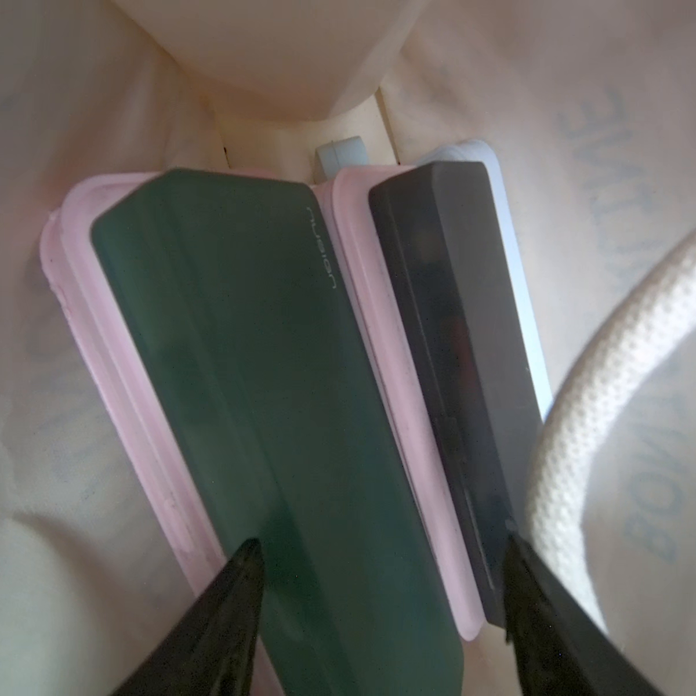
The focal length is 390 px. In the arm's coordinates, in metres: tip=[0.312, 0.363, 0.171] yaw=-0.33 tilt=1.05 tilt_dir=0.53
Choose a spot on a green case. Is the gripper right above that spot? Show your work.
Green case: at (212, 247)
Spot straight below the gripper: (318, 548)
Offset right in the image: about -0.040 m
Offset up in the image: about 0.070 m
Image right, in the arm's axes = (cos(yaw), sin(yaw)) = (cos(-0.33), sin(-0.33)) = (0.946, -0.324)
Image up, in the arm's axes = (-sin(yaw), cos(yaw)) = (0.324, 0.946)
Move = offset right * image right + offset up * image up = -0.040 * (0.946, -0.324) + 0.070 * (0.324, 0.946) = (-0.015, 0.079) m
New position = tip + move = (0.312, 0.363) + (-0.015, 0.079) = (0.297, 0.442) m
Length of the move = sqrt((-0.015)^2 + 0.079^2) = 0.080 m
Lined up (within 0.02 m)? 0.080 >= 0.02, so no
